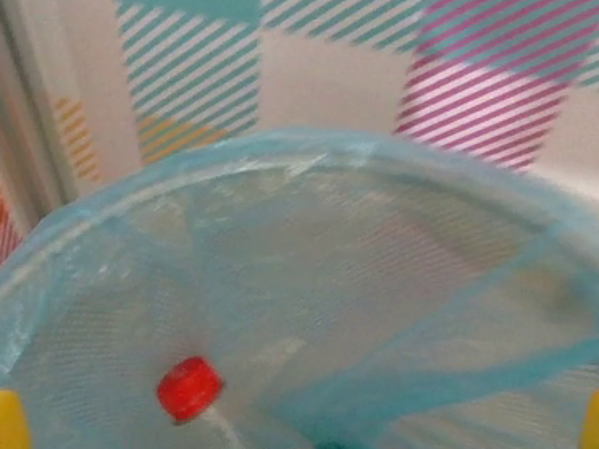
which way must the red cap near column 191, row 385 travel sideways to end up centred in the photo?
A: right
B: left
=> A
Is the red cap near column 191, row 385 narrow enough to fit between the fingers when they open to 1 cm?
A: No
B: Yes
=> A
